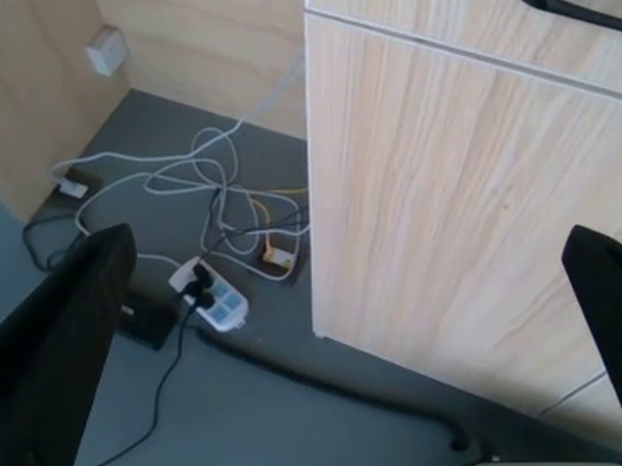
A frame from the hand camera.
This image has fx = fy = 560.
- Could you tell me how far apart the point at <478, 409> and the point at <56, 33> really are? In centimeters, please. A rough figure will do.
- about 109 centimetres
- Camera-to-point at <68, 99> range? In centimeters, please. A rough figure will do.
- about 122 centimetres
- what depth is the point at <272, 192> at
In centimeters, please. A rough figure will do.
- about 124 centimetres
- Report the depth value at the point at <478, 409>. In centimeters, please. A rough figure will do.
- about 102 centimetres
